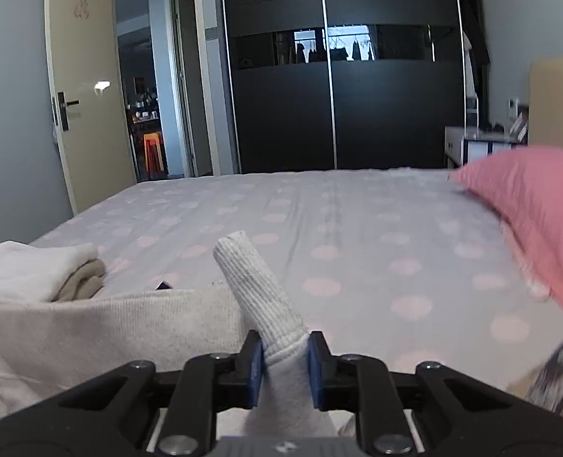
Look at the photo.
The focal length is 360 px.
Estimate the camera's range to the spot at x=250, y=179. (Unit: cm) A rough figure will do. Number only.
147
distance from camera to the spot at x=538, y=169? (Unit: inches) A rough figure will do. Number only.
29
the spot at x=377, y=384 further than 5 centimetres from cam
Yes
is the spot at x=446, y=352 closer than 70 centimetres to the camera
Yes
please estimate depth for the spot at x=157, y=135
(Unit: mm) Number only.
3774
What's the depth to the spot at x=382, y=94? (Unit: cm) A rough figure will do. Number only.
215
